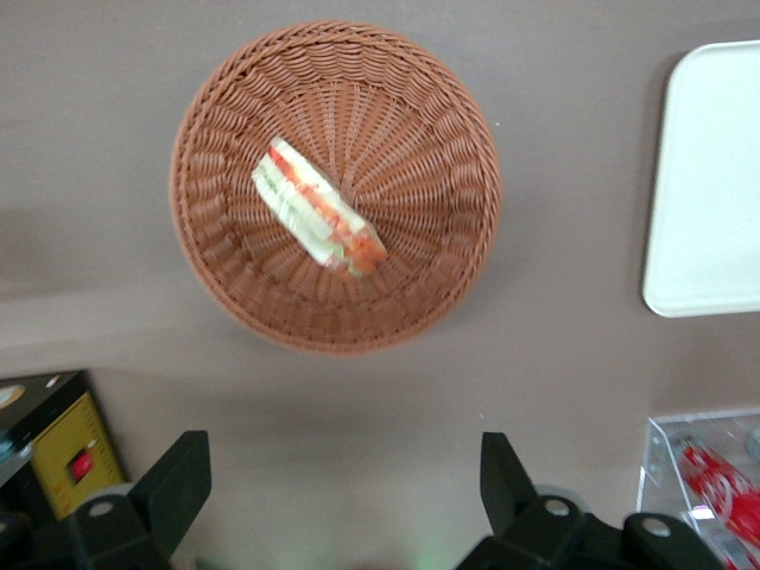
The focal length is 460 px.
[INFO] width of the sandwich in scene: 5 cm
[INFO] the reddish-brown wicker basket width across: 28 cm
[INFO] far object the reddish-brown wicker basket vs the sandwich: The reddish-brown wicker basket
